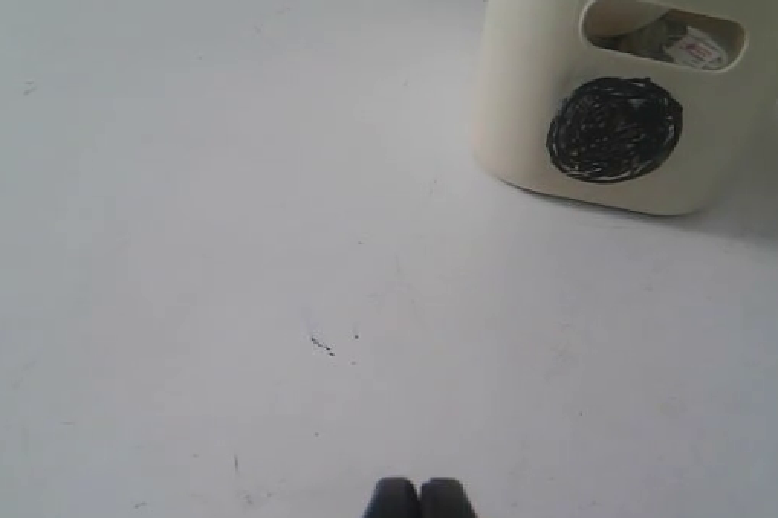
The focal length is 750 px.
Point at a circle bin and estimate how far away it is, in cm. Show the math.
Position in the image: (615, 129)
Edges: (477, 107), (769, 107)
Apparent span = 769 - 477 = 292 px
True span ≈ 13.8 cm
Distance from the camera = focal length * true span / apparent span = 750 * 13.8 / 292 = 35.4 cm
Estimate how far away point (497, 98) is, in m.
0.379
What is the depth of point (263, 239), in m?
0.356
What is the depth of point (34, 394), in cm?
26.5
